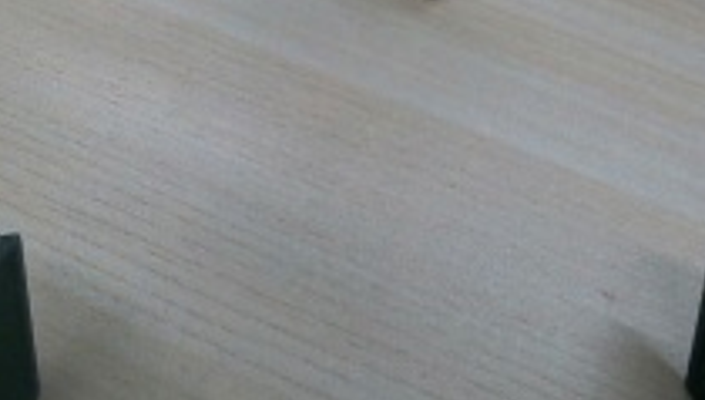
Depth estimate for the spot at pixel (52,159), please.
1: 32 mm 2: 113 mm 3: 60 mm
2

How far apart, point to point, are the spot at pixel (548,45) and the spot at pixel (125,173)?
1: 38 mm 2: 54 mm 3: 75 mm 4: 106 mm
3

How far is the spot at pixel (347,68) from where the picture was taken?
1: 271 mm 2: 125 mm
2

